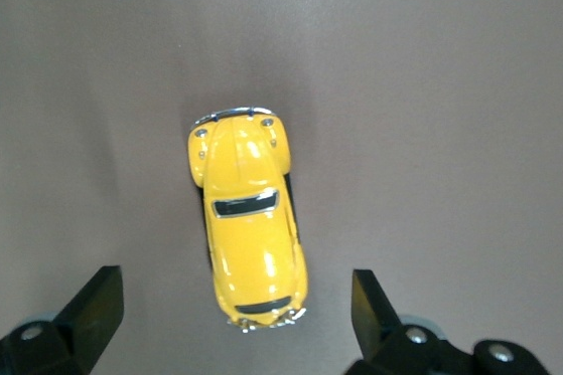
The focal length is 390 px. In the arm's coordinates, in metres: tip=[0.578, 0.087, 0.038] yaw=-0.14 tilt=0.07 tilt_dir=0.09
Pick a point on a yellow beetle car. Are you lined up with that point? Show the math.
Yellow beetle car: at (246, 222)
Where the gripper would land: (240, 266)
Offset right in the image: about 0.003 m
Offset up in the image: about 0.020 m
Image right, in the arm's axes = (cos(yaw), sin(yaw)) = (cos(-0.14), sin(-0.14)) = (0.990, -0.140)
Image up, in the arm's axes = (-sin(yaw), cos(yaw)) = (0.140, 0.990)
Move = offset right * image right + offset up * image up = 0.003 * (0.990, -0.140) + 0.020 * (0.140, 0.990) = (0.006, 0.019) m
Goal = tip + move = (0.578, 0.087) + (0.006, 0.019) = (0.584, 0.106) m
Length of the move = sqrt(0.006^2 + 0.019^2) = 0.01992 m
Lined up (within 0.02 m)? 0.01992 < 0.02, so yes
